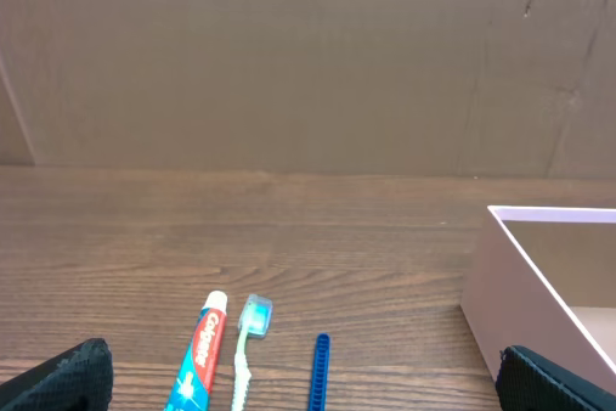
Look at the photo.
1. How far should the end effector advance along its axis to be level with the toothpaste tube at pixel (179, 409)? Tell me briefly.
About 0.101 metres, forward only.
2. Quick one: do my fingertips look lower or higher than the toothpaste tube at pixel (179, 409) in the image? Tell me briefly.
In the image, the fingertips appear higher than the toothpaste tube at pixel (179, 409).
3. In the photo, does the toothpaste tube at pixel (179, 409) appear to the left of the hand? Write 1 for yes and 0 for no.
1
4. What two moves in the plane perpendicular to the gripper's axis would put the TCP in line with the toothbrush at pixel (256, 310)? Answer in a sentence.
To line the gripper up with the toothbrush at pixel (256, 310) in its own frame, it should move 0.043 metres left and 0.143 metres down.
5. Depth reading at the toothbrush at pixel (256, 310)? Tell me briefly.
About 0.334 metres.
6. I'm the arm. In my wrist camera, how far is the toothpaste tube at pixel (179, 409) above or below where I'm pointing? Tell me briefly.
Roughly 0.147 metres down.
